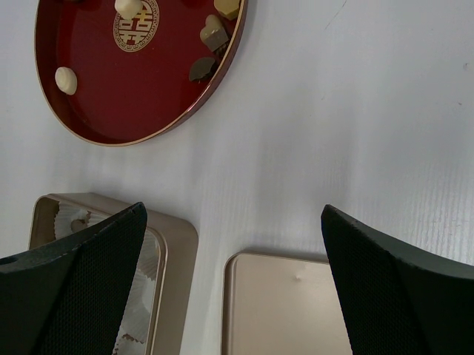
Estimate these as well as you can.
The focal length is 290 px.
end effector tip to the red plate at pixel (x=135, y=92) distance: 25.0 cm.
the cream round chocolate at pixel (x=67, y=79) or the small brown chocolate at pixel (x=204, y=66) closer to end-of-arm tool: The small brown chocolate.
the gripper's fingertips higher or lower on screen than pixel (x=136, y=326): Higher.
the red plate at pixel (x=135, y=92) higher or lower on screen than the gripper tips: Higher.
